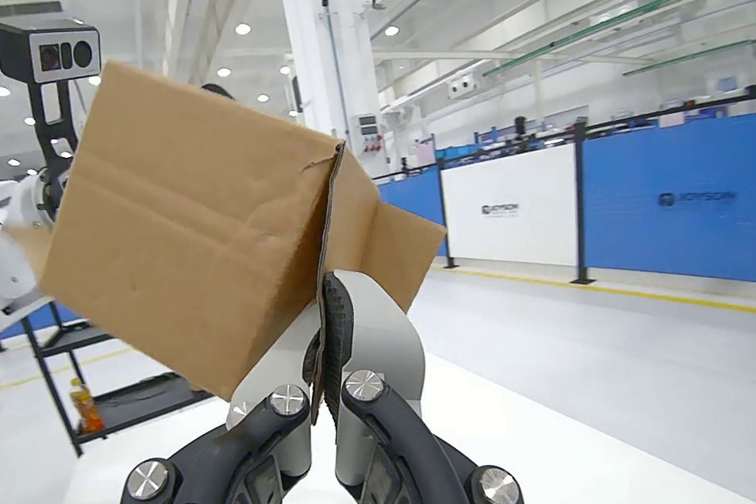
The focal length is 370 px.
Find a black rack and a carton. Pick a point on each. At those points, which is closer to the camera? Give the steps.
Black rack: pixel (152, 397), depth ≈ 145.4 cm
Carton: pixel (207, 215), depth ≈ 11.5 cm
Compare the depths: 11.5 < 145.4
Closer to the camera: carton
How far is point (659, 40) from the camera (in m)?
3.70
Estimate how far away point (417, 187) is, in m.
4.05
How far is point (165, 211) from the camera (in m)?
0.12
